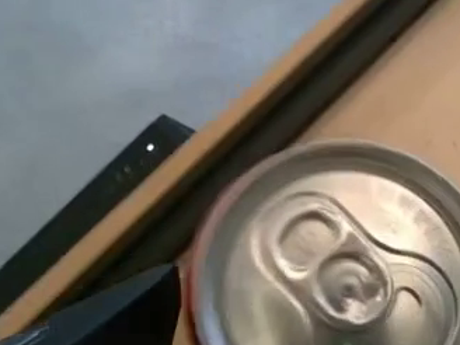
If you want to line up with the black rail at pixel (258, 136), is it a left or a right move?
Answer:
Left
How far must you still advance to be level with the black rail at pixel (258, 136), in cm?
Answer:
11.0 cm
